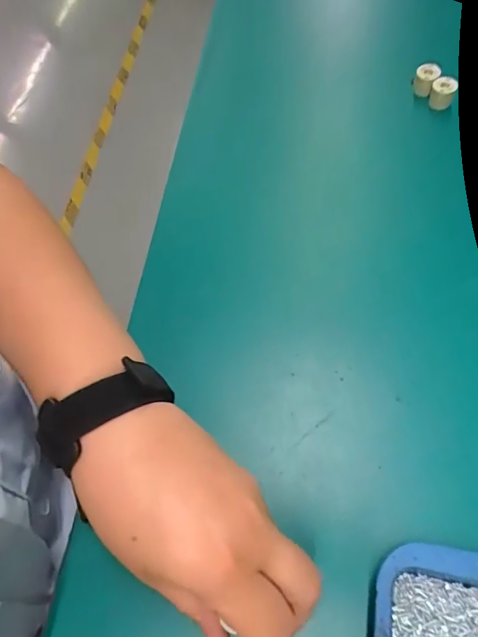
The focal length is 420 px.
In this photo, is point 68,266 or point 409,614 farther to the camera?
point 68,266

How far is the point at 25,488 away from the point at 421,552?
208 mm

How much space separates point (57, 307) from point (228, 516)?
0.522ft

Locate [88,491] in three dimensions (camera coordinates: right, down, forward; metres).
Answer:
(-0.069, 0.079, 0.194)

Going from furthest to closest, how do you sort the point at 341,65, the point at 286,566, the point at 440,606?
the point at 341,65 → the point at 440,606 → the point at 286,566

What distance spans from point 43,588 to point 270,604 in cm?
14.8

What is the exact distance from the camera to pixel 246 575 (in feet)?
0.580

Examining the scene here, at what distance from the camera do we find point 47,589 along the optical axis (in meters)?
0.252

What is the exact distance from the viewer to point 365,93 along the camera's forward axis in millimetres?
1072

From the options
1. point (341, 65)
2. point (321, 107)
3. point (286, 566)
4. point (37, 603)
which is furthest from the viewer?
point (321, 107)

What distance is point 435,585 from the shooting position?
0.219 m

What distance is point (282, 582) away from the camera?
192mm

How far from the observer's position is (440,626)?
0.697ft

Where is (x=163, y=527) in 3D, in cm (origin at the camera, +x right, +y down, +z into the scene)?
(-3.2, 8.9, 18.0)

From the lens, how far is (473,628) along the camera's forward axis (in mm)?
212

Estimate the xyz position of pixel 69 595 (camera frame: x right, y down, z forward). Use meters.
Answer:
(-0.100, 0.164, 0.251)

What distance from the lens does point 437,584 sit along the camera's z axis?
21.9cm

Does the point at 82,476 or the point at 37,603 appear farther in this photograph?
the point at 37,603

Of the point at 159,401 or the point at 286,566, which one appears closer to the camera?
the point at 286,566

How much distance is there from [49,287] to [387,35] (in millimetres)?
1020

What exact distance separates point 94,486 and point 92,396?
1.68 inches

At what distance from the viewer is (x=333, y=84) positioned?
1049mm

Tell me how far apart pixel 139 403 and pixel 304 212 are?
91.3cm
